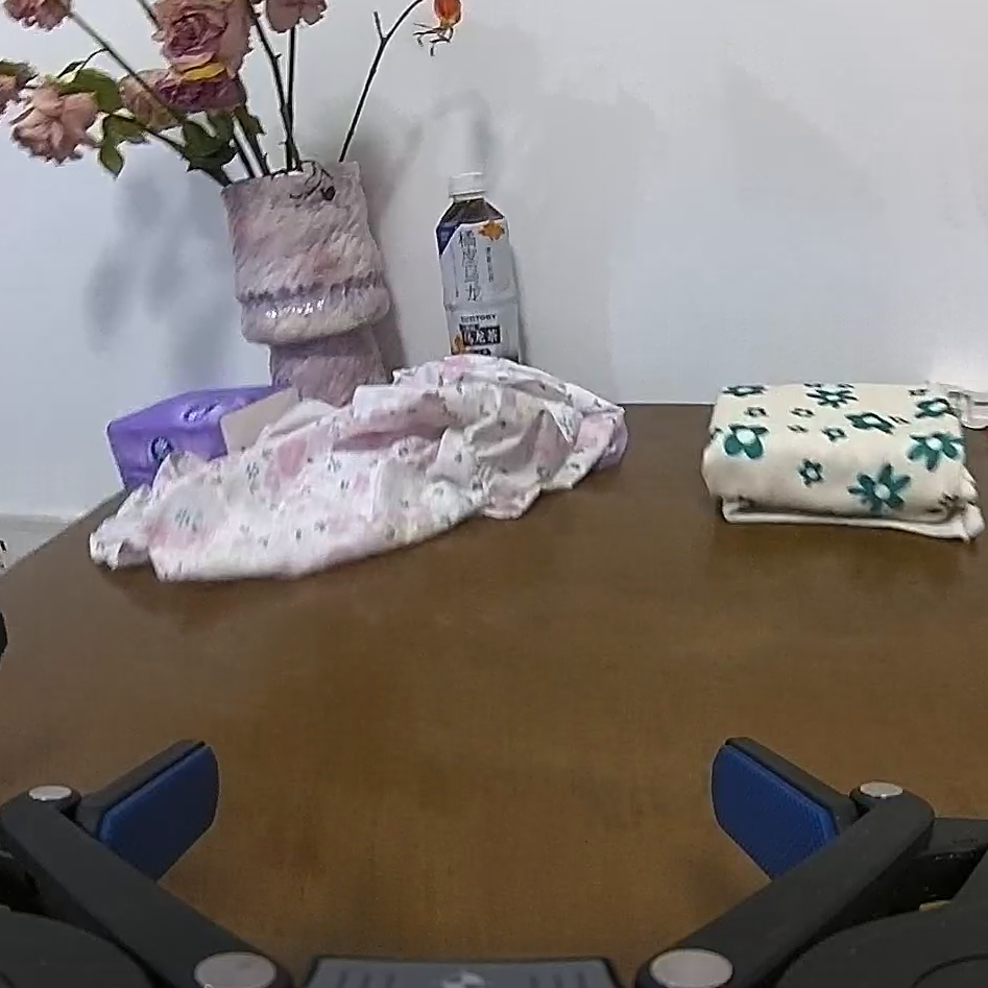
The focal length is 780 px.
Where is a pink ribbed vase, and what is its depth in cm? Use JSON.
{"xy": [313, 291], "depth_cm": 61.8}
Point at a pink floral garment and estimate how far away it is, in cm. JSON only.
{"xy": [365, 474], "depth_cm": 50.1}
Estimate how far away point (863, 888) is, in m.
0.065
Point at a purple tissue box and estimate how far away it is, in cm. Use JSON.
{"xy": [183, 432], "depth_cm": 55.7}
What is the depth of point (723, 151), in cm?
54.9
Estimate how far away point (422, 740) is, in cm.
31.5
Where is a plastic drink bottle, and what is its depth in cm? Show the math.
Position in the image: (477, 281)
Endpoints: (439, 273), (516, 263)
Size in the image = sqrt((516 - 439)^2 + (273 - 263)^2) = 78 px
Actual size: about 6.4 cm
Depth = focal length * actual size / size in the image = 780 * 6.4 / 78 = 64.0 cm
